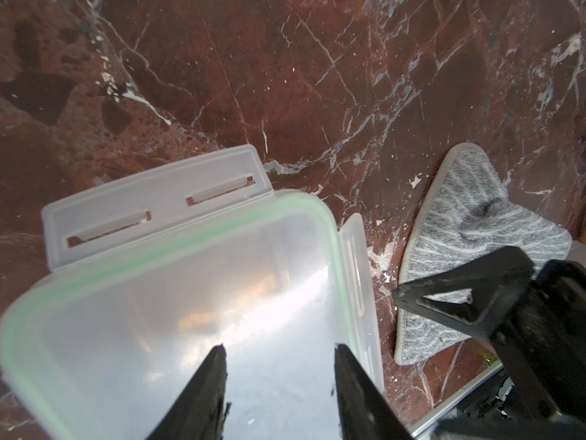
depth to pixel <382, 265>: 24.5 cm
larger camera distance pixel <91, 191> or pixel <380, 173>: Pixel <380, 173>
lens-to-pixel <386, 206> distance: 22.9 cm
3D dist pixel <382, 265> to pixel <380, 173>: 8.5 cm
